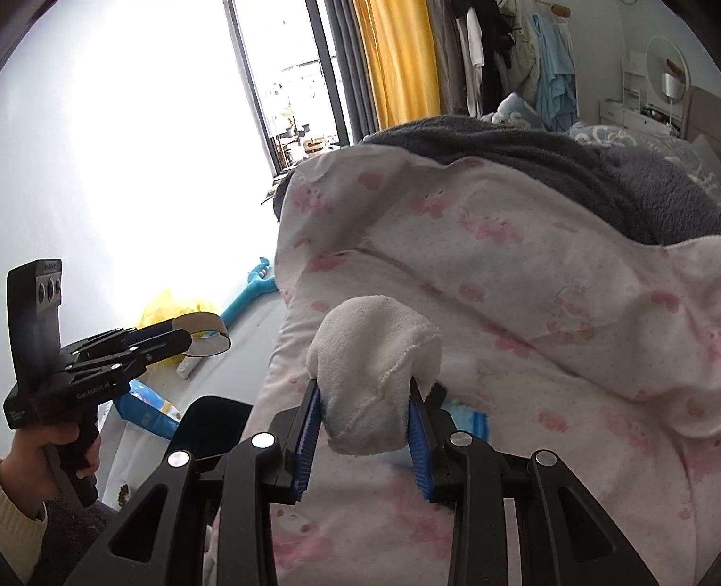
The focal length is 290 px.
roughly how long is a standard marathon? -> A marathon is about 42.2 km long.
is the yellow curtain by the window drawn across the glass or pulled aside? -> pulled aside
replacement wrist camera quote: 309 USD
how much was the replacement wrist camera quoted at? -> 309 USD
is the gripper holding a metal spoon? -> No, it's holding a wad of white cloth.
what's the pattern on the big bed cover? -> pinkish-red blotchy prints on pale pink
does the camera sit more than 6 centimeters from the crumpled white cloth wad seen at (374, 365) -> yep
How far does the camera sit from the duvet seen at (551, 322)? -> Around 22.1 centimeters.
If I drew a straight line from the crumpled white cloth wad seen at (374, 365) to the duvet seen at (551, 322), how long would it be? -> I'd say 20.0 centimeters.
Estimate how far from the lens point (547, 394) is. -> 20.6 centimeters or so.
